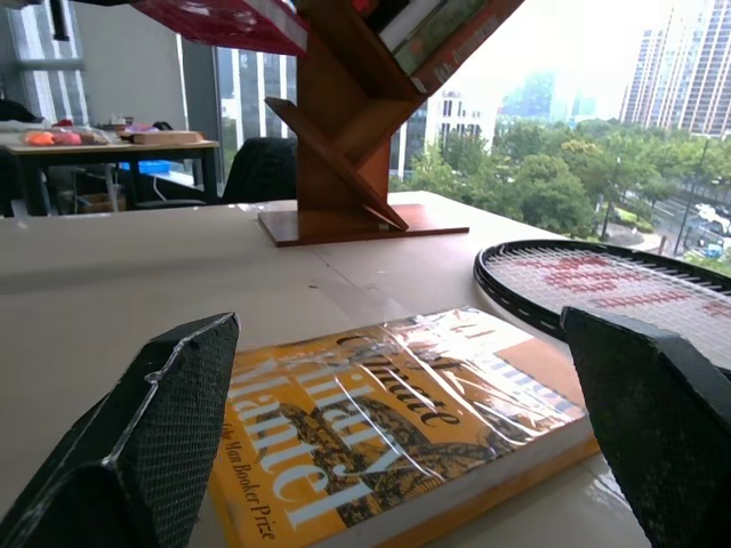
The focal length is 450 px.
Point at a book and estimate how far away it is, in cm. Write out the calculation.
Pixel: (452, 51)
Edge pixels: (456, 30), (475, 50)
Span in pixels = √((475 − 456)² + (50 − 30)²) = 28 px
True span ≈ 3.3 cm
Depth = focal length × true span / span in pixels = 450 × 3.3 / 28 = 53.0 cm
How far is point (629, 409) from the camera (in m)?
0.077
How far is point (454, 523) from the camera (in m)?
0.190
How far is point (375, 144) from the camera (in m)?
0.571
